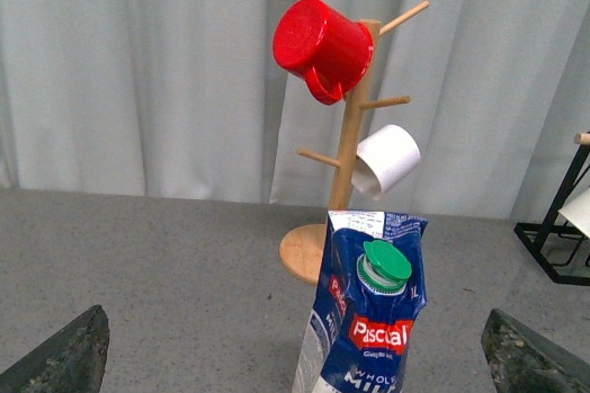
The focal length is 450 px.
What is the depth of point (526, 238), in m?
0.658
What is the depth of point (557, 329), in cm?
51.1
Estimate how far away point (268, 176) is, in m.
0.696
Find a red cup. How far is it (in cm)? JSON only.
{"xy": [322, 47], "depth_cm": 39.1}
